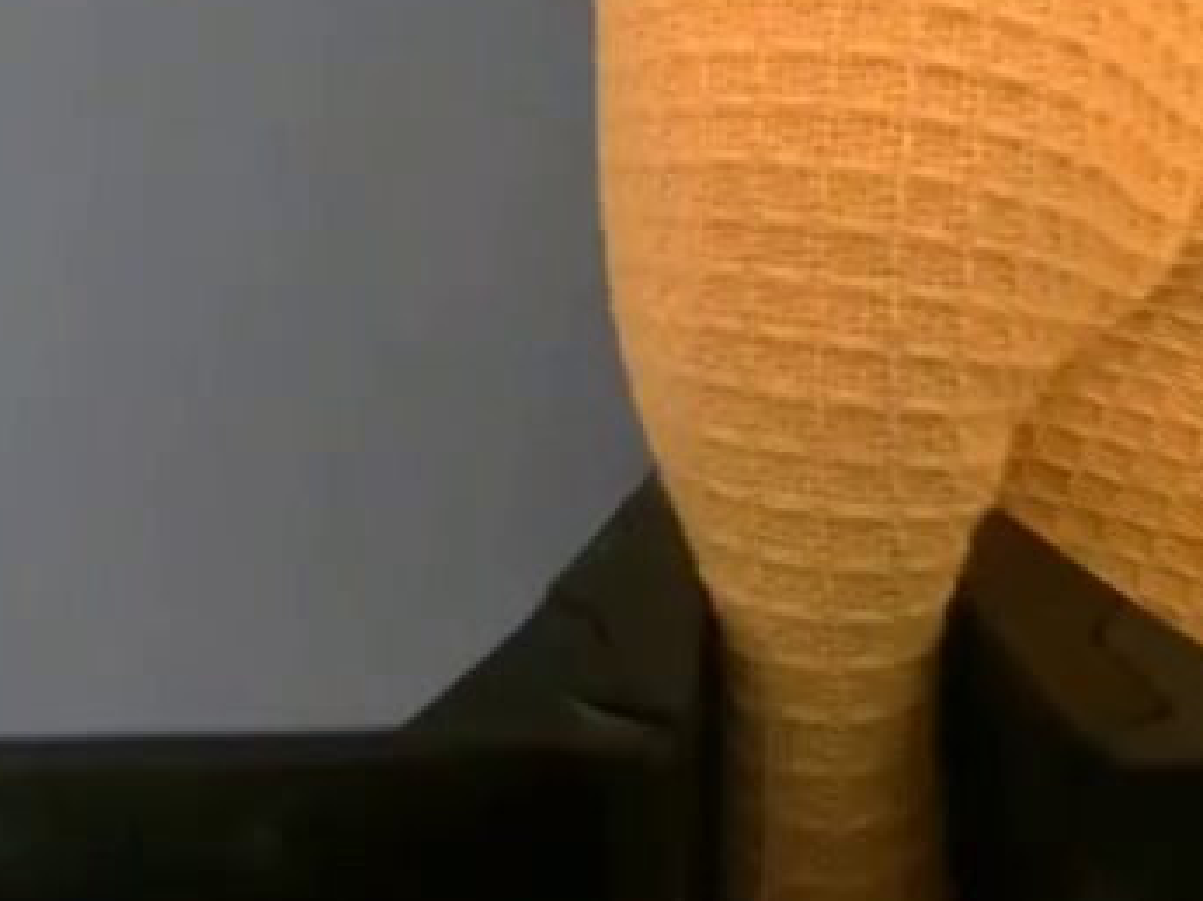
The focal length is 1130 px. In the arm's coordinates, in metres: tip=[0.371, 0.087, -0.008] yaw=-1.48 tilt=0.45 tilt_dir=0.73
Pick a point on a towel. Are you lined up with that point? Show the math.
Towel: at (846, 586)
Where the gripper would land: (811, 496)
Gap right in the picture ≈ 0.009 m
Gap up in the picture ≈ 0.000 m
Picture right, in the arm's axes = (cos(yaw), sin(yaw)) = (cos(-1.48), sin(-1.48)) = (0.091, -0.996)
Picture up, in the arm's axes = (-sin(yaw), cos(yaw)) = (0.996, 0.091)
Move = gap right * picture right + gap up * picture up = 0.009 * (0.091, -0.996) + 0.000 * (0.996, 0.091) = (0.001, -0.009) m
Goal = tip + move = (0.371, 0.087) + (0.001, -0.009) = (0.372, 0.078) m
Length of the move = sqrt(0.001^2 + (-0.009)^2) = 0.009 m
Lined up (within 0.02 m)? 0.009 < 0.02, so yes
